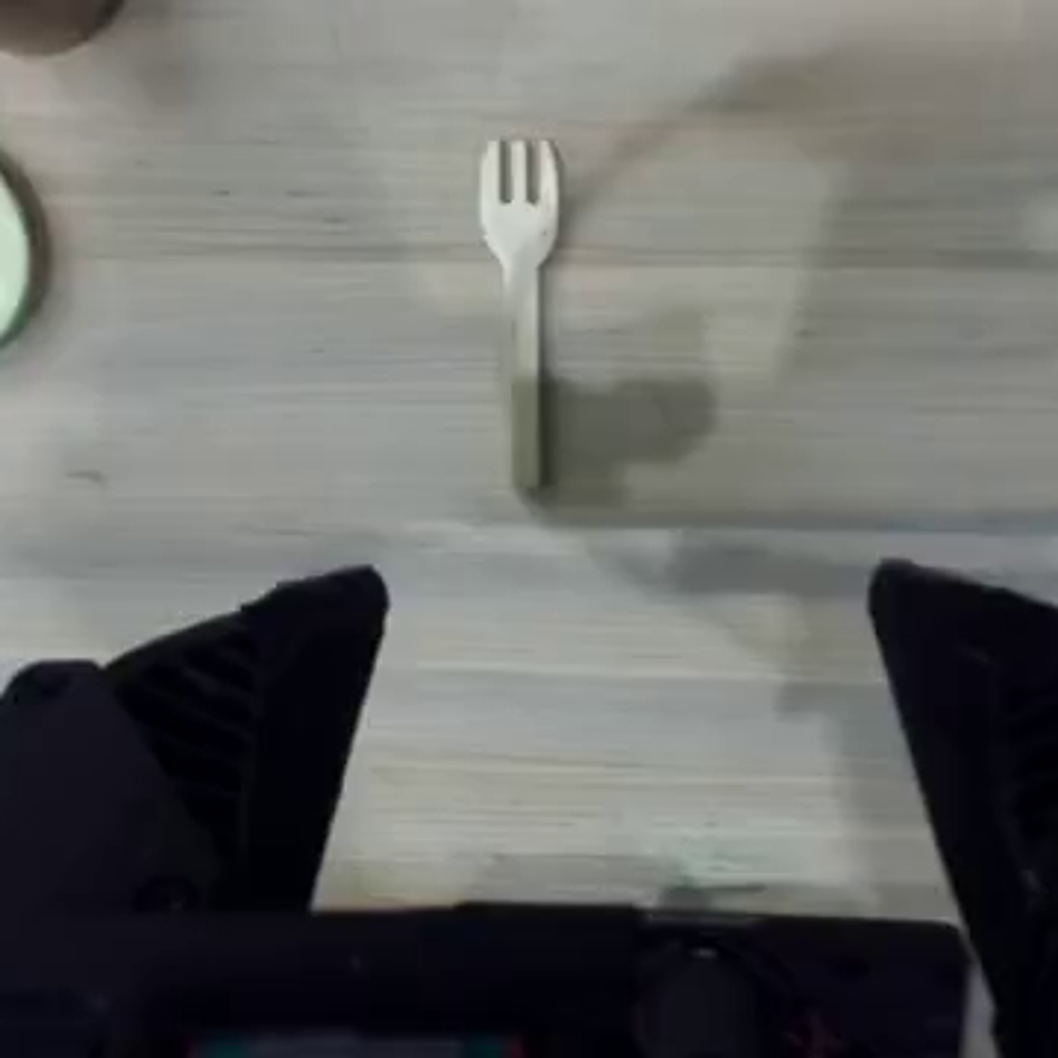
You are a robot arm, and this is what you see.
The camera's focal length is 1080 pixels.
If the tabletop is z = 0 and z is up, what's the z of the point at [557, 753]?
0.0 cm
